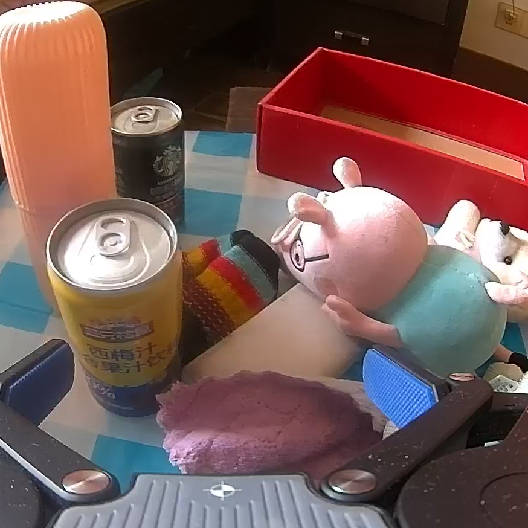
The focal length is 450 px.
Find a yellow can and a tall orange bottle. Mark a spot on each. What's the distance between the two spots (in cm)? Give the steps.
Yellow can: at (113, 257), depth ≈ 16.7 cm
Tall orange bottle: at (46, 63), depth ≈ 16.1 cm
Gap in the image plane ≈ 8.3 cm
Depth gap = 16.7 − 16.1 = 0.6 cm
Total distance = √(gap in the image plane² + depth gap²) = √(8.3² + 0.6²) = 8.3 cm
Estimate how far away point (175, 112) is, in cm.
29.0
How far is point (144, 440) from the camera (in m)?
0.219
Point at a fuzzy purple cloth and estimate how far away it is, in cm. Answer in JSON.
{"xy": [241, 423], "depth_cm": 20.0}
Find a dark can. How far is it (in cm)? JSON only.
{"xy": [147, 126], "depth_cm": 27.7}
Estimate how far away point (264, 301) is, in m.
0.267
